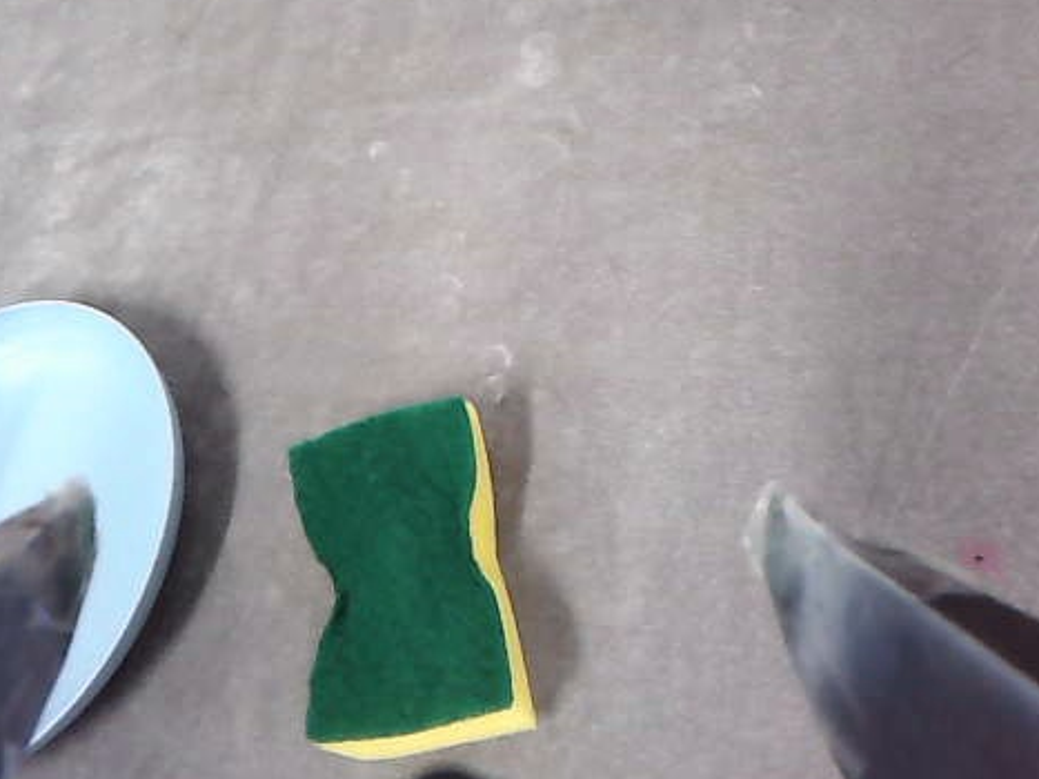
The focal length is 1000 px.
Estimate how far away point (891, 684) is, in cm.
10.3
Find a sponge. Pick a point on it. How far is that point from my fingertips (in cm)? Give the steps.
Where the fingertips would meet: pixel (430, 513), depth ≈ 13.4 cm
Sponge: pixel (421, 668), depth ≈ 29.3 cm
Forward = object depth − fingertip depth = 29.3 − 13.4 = 15.9 cm
Right of the fingertips ≈ -0.3 cm
Down from the fingertips ≈ 7.6 cm
Total distance = √(forward² + right² + down²) = √(15.9² + (-0.3)² + 7.6²) = 17.6 cm
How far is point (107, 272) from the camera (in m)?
0.47
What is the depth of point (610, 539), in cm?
32.1
